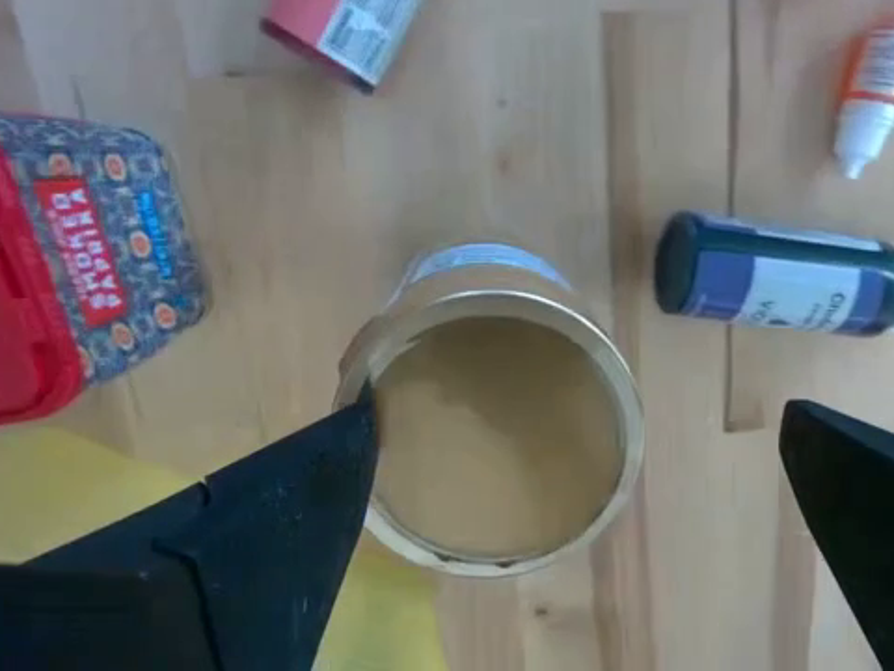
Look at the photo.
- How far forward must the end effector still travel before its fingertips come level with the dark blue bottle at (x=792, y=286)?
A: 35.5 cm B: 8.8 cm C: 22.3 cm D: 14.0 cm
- B
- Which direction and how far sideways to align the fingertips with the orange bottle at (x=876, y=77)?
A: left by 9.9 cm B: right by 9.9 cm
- B
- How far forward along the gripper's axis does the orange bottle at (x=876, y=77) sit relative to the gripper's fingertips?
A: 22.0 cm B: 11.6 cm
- B
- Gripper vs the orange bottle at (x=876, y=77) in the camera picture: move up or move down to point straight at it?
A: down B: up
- B
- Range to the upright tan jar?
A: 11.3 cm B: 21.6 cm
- A
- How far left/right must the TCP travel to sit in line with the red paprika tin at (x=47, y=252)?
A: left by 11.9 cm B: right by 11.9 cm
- A
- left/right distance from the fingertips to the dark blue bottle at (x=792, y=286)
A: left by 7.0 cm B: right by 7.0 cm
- B
